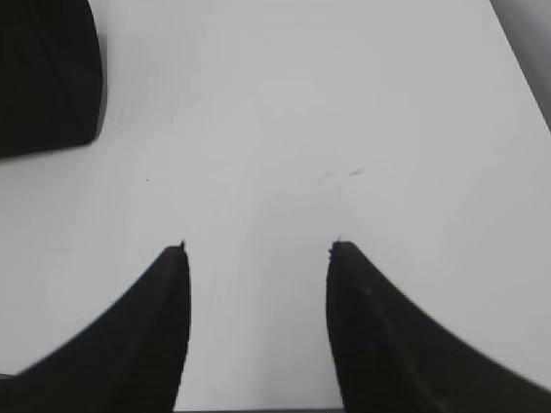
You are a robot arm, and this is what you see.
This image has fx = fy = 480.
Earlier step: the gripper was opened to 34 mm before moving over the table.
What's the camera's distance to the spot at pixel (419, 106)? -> 16.6 in
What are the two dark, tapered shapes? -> They are the fingers of the gripper.
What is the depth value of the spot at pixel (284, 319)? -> 13.0 in
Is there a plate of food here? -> No, there isn't.
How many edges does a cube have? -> Twelve edges.
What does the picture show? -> A mostly bare, pale surface with a few small dark marks, a black object cut off at the top left, and two dark gripper fingers at the bottom.
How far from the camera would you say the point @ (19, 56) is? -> 12.9 in
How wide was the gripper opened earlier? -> It was opened to 34 mm.
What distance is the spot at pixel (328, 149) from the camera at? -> 15.8 in
